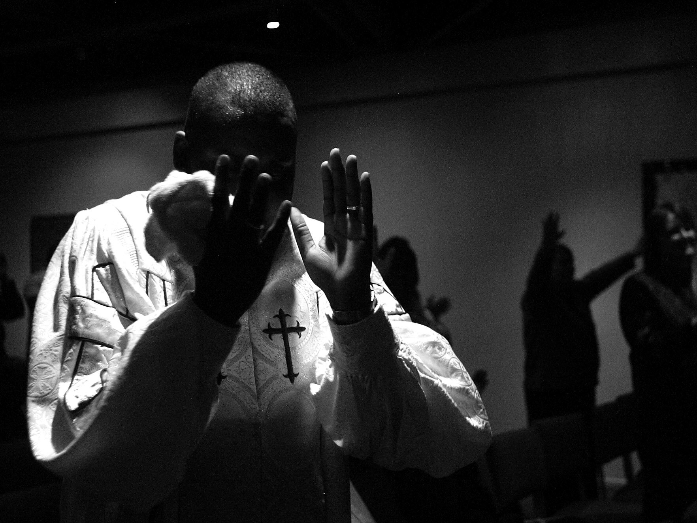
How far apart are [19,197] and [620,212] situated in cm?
243

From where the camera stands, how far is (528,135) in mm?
2853

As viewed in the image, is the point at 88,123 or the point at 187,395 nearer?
the point at 187,395

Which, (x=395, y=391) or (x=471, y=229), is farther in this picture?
(x=471, y=229)

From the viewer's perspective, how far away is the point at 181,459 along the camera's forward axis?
0.82 meters

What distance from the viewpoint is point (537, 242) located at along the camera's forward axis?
3.00 metres

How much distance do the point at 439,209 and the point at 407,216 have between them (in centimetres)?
21

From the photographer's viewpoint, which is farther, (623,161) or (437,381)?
(623,161)

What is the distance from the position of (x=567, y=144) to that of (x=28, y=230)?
2.13 metres

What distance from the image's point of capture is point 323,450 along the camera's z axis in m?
0.99

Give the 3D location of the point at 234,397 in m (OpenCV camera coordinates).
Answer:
(-0.15, 0.17, 0.96)

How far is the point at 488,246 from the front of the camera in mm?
2773

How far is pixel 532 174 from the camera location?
2912 millimetres

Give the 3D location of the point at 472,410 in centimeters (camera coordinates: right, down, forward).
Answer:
(17, 20, 99)

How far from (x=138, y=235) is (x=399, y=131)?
137cm

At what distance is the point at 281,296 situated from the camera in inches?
40.1

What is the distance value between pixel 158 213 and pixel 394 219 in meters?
1.43

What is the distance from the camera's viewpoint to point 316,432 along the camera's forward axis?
992mm

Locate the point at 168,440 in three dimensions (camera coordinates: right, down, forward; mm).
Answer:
(-196, 194, 813)

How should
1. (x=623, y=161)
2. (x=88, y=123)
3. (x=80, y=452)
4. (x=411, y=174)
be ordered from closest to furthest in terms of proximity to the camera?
1. (x=80, y=452)
2. (x=88, y=123)
3. (x=411, y=174)
4. (x=623, y=161)

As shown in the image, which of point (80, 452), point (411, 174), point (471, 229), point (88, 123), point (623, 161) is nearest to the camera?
point (80, 452)

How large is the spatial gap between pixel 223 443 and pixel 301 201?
0.56 metres

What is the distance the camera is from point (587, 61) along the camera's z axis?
119 inches
